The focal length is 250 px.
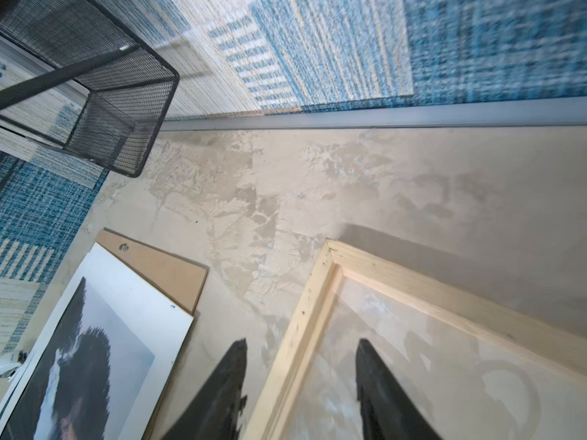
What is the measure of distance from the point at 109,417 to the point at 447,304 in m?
0.350

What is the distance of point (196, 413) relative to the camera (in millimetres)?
64

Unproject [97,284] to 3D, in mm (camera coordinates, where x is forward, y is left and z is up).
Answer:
(380, 293, -90)

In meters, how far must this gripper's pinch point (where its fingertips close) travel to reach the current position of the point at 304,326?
0.100

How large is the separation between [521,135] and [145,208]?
0.457 meters

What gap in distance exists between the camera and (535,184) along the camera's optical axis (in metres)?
0.150

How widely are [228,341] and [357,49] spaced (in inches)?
10.70

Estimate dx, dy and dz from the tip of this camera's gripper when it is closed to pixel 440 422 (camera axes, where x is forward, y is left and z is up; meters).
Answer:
(0.043, -0.081, -0.058)

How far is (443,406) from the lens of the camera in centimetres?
13.9

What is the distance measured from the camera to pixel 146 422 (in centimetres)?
24.3

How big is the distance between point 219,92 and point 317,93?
15.4cm

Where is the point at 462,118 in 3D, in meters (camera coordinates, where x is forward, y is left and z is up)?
(0.202, -0.142, 0.080)

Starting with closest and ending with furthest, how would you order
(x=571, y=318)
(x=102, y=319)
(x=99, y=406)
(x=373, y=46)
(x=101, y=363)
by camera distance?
(x=571, y=318) → (x=373, y=46) → (x=99, y=406) → (x=101, y=363) → (x=102, y=319)

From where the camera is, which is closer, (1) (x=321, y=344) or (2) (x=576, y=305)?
(2) (x=576, y=305)

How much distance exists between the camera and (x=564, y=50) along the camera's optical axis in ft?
0.509

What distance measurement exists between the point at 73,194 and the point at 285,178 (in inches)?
22.17

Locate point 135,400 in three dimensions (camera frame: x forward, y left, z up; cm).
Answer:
(26.1, 16.3, -17.4)

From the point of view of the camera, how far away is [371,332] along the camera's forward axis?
0.171 m

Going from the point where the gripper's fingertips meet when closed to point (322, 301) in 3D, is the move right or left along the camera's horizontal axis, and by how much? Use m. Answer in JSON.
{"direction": "right", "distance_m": 0.021}

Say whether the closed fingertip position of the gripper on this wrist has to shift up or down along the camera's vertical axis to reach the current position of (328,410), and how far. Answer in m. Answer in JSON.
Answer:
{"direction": "down", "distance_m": 0.072}

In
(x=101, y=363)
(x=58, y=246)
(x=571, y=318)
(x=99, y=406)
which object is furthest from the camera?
(x=58, y=246)

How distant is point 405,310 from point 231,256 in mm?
174

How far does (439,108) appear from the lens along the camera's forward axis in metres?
0.217

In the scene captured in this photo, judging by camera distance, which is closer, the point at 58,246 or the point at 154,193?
the point at 154,193

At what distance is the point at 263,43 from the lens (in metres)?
0.247

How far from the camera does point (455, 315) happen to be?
0.148 meters

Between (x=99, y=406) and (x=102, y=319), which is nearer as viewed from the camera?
(x=99, y=406)
